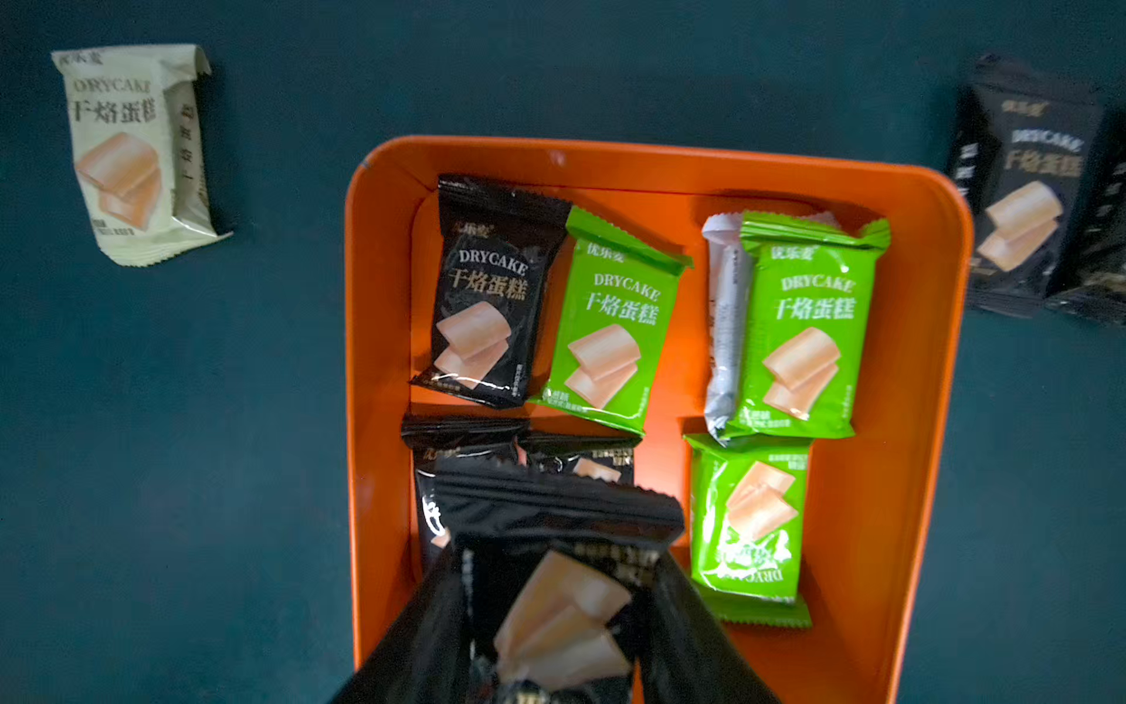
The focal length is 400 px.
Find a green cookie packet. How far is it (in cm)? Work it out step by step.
Position in the image: (619, 299)
Opposite edges: (579, 415), (631, 236)
Apparent size = √((631 − 579)² + (415 − 236)²) = 186 px
True size ≈ 6.9 cm
Distance from the camera = focal length × true size ÷ apparent size = 400 × 6.9 ÷ 186 = 14.8 cm
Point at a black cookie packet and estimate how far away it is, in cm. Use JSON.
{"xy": [447, 441], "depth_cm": 16.4}
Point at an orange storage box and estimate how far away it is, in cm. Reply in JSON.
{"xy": [850, 641], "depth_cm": 14.8}
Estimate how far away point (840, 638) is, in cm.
15.3
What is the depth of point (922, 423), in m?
0.12
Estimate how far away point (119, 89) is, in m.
0.15
